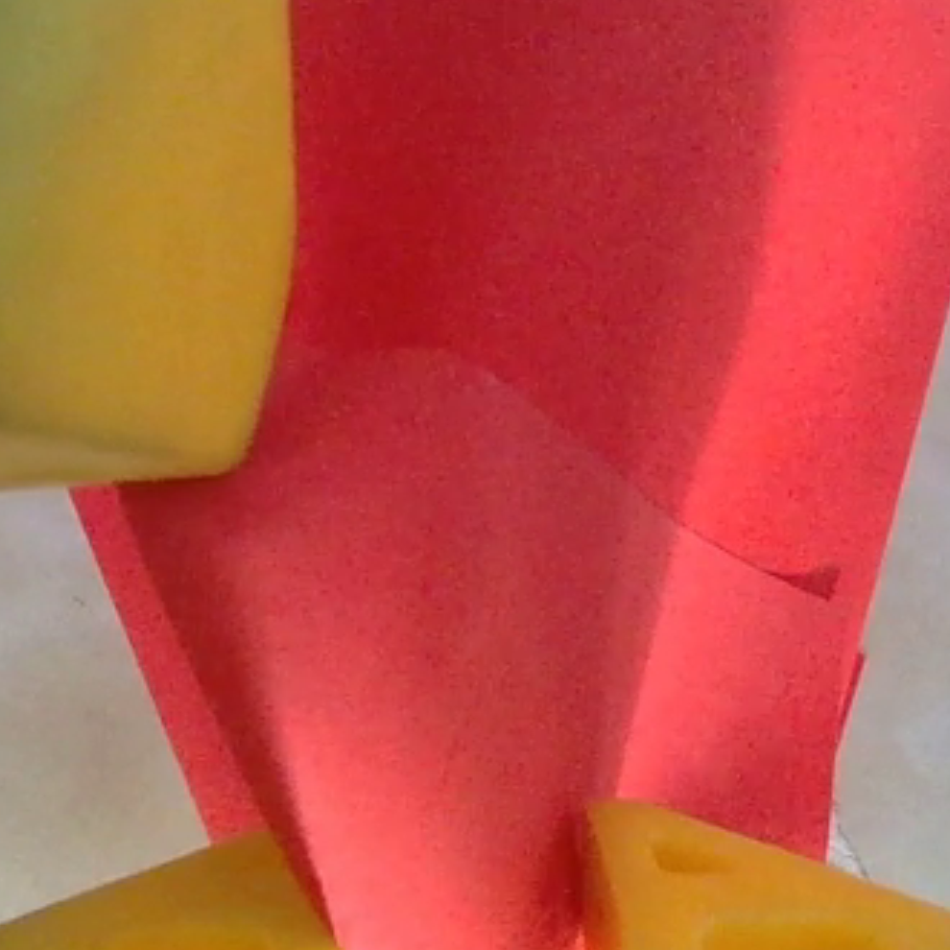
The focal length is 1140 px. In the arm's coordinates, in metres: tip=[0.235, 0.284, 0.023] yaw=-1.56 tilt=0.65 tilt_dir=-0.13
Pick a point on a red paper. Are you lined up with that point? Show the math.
Red paper: pixel (660, 7)
Where the gripper would land if lowered straight down: (491, 857)
Gap right in the image ≈ 0.020 m
Gap up in the image ≈ 0.085 m
Image right, in the arm's axes = (cos(yaw), sin(yaw)) = (cos(-1.56), sin(-1.56)) = (0.011, -1.000)
Image up, in the arm's axes = (-sin(yaw), cos(yaw)) = (1.000, 0.011)
Move = gap right * image right + gap up * image up = 0.020 * (0.011, -1.000) + 0.085 * (1.000, 0.011) = (0.085, -0.019) m
Goal = tip + move = (0.235, 0.284) + (0.085, -0.019) = (0.320, 0.265) m
Distance to move = sqrt(0.085^2 + (-0.019)^2) = 0.087 m
Lined up (within 0.02 m)? 0.087 >= 0.02, so no
